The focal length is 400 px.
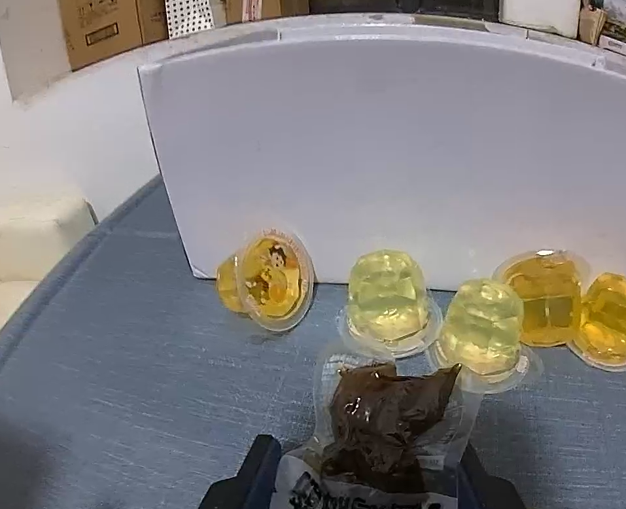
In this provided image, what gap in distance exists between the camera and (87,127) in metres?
0.62

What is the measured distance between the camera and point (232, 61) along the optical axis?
145mm

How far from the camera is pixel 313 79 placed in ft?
0.47

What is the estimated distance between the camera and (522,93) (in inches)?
5.02

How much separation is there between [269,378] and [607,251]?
166 mm

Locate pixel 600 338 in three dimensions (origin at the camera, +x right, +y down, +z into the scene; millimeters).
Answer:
(128, 32, 144)

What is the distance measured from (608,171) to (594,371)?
0.09m

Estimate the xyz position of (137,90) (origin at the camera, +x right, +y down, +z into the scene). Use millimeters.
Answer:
(-282, -274, 567)

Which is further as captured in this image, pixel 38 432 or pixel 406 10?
pixel 406 10

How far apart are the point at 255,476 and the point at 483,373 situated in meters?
0.10

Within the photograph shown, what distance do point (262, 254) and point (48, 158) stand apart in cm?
75.9

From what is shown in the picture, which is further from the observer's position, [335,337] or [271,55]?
[335,337]

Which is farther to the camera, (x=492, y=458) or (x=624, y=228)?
(x=624, y=228)

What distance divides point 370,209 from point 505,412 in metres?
0.10

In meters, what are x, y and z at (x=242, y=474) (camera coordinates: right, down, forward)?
(-0.019, 0.053, 0.087)

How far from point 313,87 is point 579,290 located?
5.50 inches

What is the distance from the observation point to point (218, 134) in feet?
0.54

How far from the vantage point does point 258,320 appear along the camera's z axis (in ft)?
0.58

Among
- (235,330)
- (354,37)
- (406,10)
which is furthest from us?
(406,10)

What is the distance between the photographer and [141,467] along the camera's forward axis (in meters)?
0.13

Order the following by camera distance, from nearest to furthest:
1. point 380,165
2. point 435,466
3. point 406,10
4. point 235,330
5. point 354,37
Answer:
point 435,466
point 354,37
point 380,165
point 235,330
point 406,10

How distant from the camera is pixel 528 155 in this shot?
141mm

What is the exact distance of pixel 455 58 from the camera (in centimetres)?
12.7
